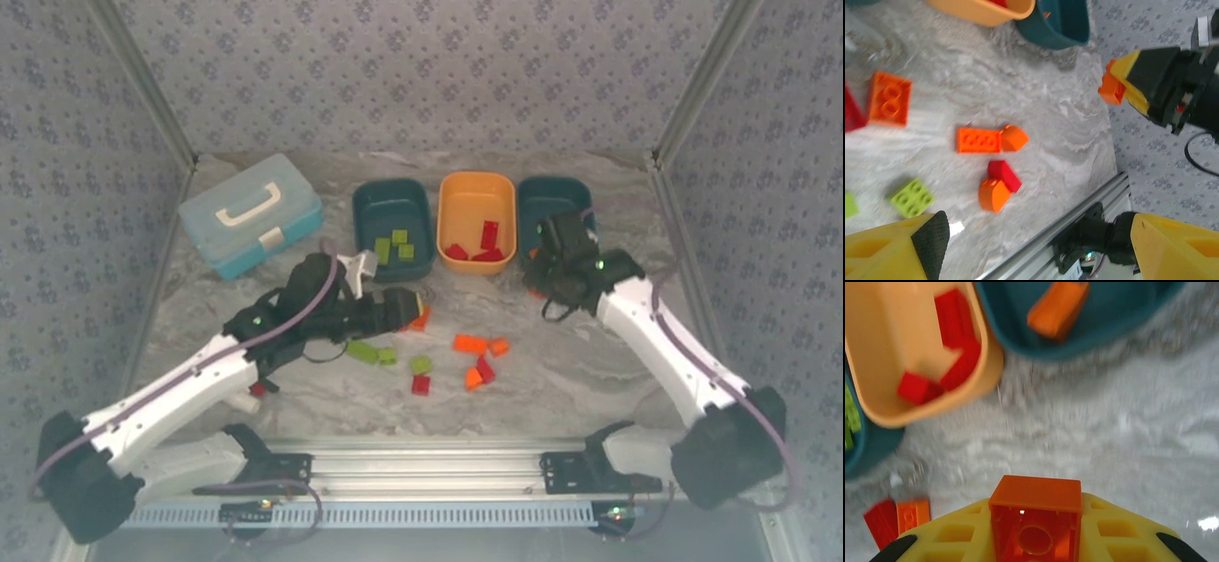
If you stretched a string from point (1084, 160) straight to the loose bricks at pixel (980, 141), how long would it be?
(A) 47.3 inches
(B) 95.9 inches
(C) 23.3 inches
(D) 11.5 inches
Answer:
(D) 11.5 inches
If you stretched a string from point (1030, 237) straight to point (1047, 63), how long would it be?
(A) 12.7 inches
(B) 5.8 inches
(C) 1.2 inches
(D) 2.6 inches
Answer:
(A) 12.7 inches
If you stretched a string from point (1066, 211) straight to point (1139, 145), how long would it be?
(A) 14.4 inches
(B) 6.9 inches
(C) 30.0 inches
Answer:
(A) 14.4 inches
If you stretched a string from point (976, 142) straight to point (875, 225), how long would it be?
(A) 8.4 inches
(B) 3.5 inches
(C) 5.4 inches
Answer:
(C) 5.4 inches
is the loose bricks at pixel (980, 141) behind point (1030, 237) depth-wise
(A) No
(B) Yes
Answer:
(A) No
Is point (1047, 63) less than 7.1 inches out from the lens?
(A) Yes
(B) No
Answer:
(B) No
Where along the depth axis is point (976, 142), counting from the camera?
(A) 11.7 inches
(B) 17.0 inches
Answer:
(A) 11.7 inches
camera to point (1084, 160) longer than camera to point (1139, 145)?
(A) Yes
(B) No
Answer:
(B) No
